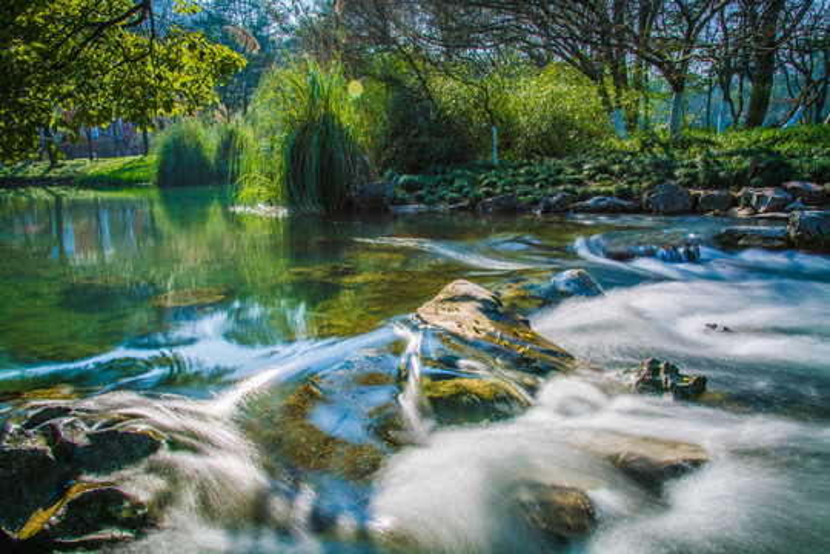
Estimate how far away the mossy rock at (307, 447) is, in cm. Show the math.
Edges: (277, 427), (334, 458)
True size ≈ 28.4 cm
Size in pixels = sqrt((334 - 277)^2 + (458 - 427)^2) = 65 px
Focal length ≈ 520 px
Distance = focal length * true size / size in pixels = 520 * 28.4 / 65 = 227.2 cm
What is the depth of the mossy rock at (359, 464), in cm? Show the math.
Edges: (340, 461), (381, 461)
True size ≈ 17.2 cm
Size in pixels = 381 - 340 = 41 px
Distance = focal length * true size / size in pixels = 520 * 17.2 / 41 = 218.1 cm
